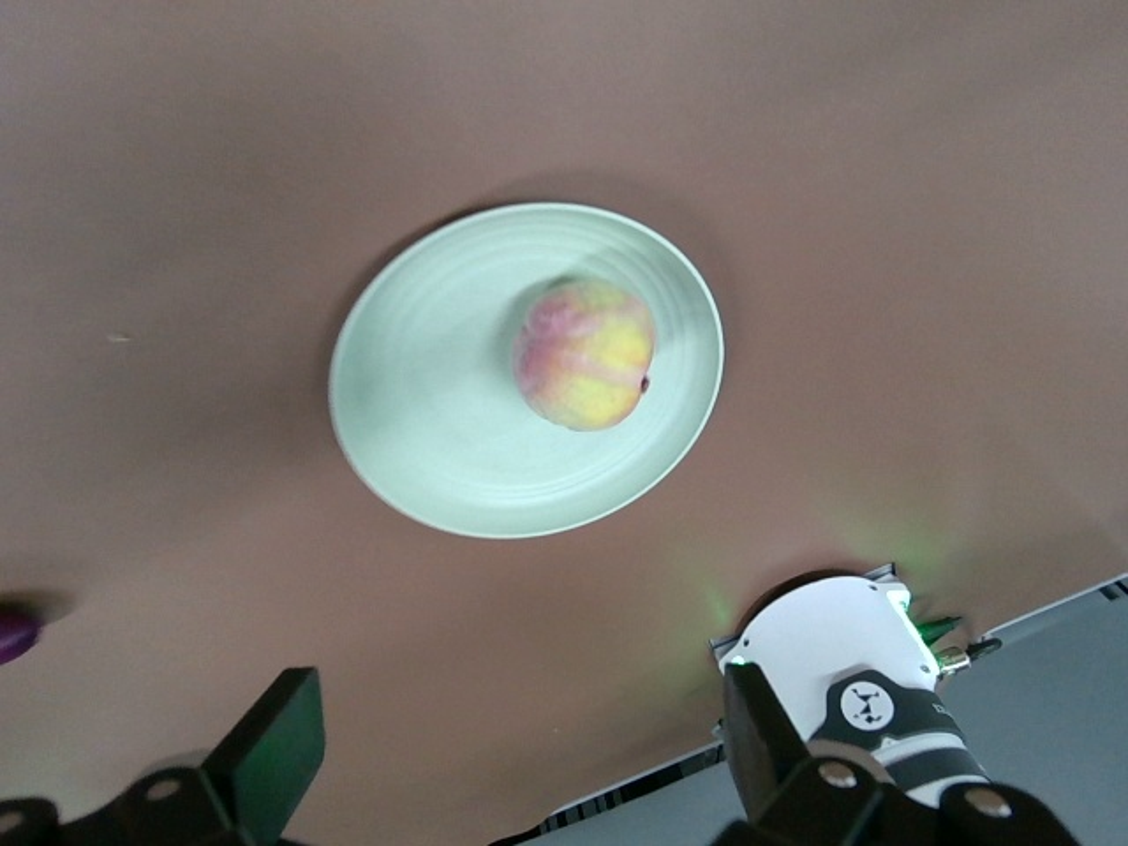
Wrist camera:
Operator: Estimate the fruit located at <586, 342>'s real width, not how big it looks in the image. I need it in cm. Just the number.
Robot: 6.9
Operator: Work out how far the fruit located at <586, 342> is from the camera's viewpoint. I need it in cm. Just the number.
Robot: 32.7
